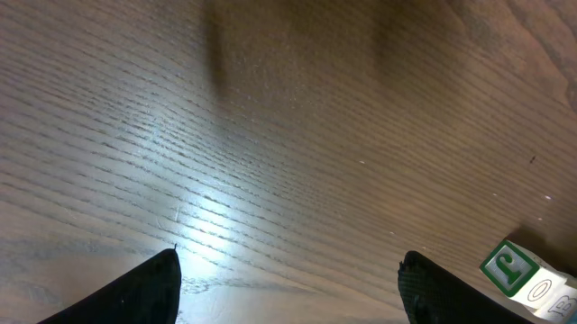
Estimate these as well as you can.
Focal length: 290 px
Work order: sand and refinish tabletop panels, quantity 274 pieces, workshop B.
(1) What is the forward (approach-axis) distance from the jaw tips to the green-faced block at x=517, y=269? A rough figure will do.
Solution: 7 cm.
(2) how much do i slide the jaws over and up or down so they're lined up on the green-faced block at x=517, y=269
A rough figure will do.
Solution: Right: 15 cm, then down: 8 cm.
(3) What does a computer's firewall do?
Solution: It monitors network traffic and blocks connections that aren't allowed.
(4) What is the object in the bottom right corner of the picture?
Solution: It is a small white block with a green end and dark markings on its side.
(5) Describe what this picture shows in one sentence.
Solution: A wooden surface with visible grain and a bright patch of reflected light, with two dark gripper fingertips at the bottom edge and a small white block with a green face at the lower right.
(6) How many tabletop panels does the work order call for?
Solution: 274 pieces
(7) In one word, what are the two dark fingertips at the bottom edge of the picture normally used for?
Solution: Gripping
